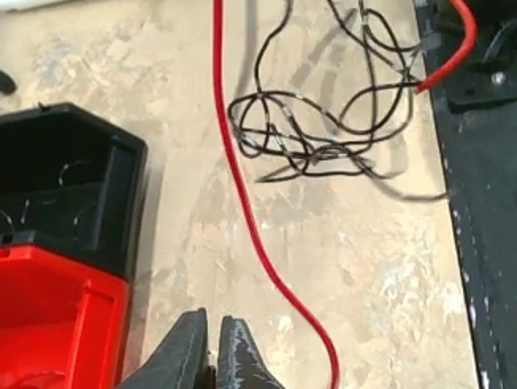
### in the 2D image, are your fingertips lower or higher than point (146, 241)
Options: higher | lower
lower

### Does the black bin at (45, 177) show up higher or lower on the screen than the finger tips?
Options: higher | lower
higher

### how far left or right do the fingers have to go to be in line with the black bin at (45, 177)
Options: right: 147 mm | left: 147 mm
left: 147 mm

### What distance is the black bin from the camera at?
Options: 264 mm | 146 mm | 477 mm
477 mm

